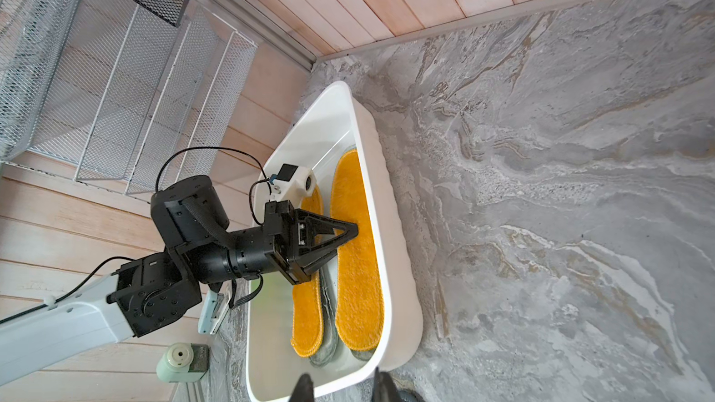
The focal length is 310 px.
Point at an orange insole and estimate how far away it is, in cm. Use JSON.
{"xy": [359, 285], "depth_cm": 33.4}
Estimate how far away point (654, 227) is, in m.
0.192
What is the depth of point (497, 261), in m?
0.260
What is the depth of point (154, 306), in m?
0.314
